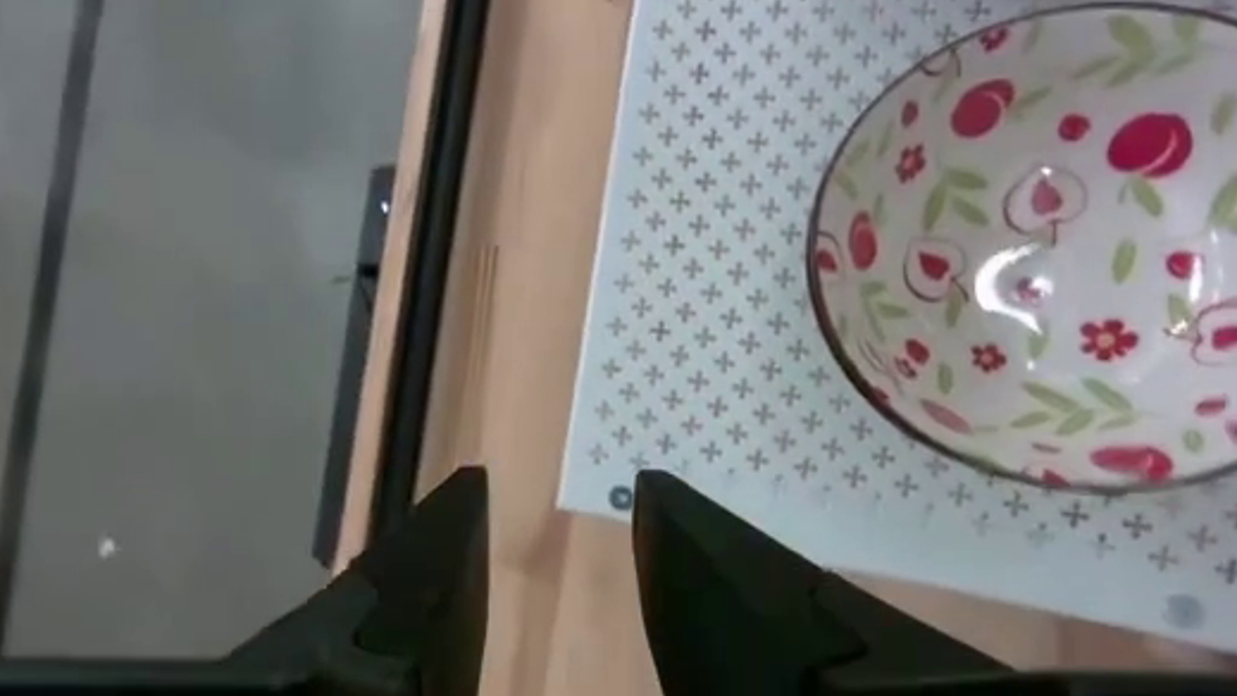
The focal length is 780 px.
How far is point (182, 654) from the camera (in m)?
1.512
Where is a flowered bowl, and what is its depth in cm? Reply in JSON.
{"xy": [1047, 251], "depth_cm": 22.4}
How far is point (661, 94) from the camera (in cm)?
28.7
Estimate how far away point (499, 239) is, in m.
0.451
